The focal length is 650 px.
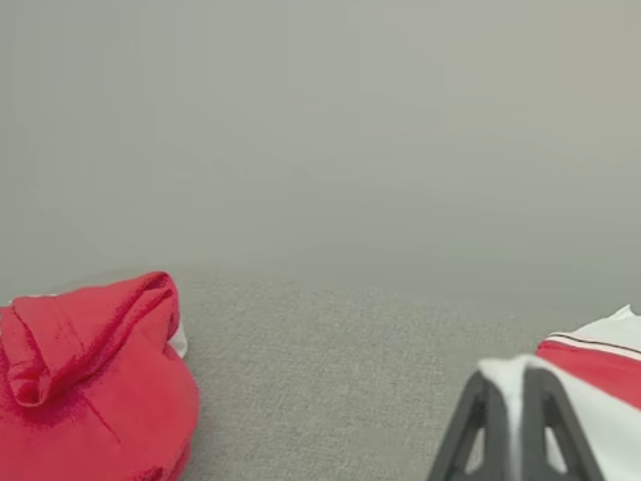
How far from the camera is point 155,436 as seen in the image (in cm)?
29.1

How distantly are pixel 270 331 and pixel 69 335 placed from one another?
0.137 meters

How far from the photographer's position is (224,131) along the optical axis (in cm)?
84.7

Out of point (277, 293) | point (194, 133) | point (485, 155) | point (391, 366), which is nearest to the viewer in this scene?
point (391, 366)

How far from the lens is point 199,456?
33.8cm

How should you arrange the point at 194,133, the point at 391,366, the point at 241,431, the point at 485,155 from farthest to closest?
1. the point at 194,133
2. the point at 485,155
3. the point at 391,366
4. the point at 241,431

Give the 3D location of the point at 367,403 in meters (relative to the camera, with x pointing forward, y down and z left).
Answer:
(0.369, 0.091, -0.024)

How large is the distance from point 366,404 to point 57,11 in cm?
65.6

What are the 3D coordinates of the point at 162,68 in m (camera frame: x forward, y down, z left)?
(0.839, -0.187, 0.166)

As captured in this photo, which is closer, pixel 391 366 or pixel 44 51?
pixel 391 366

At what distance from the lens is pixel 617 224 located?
72.8cm

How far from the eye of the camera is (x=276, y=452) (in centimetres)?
33.5

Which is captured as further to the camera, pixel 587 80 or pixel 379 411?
pixel 587 80

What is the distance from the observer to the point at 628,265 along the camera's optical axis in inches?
29.24

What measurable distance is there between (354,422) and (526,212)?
19.01 inches

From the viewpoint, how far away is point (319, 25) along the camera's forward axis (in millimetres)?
760

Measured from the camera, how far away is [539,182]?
74.2cm

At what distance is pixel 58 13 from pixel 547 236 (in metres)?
0.590

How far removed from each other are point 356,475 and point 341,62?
1.792 ft

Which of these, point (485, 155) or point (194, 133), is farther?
point (194, 133)

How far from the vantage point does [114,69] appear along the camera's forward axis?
0.859m

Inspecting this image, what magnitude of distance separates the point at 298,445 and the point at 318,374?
66 millimetres

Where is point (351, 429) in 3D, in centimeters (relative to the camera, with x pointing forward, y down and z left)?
(34.8, 10.0, -1.4)
